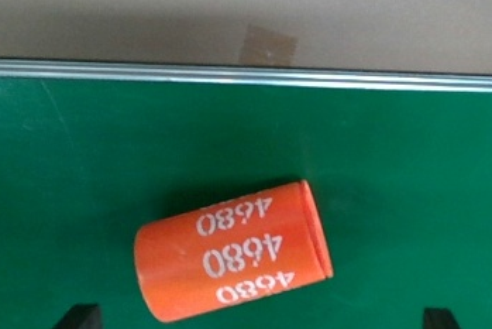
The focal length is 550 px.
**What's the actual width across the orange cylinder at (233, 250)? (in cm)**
5cm

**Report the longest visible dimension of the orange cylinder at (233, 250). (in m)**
0.08m

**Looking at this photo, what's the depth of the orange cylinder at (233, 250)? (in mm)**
232mm

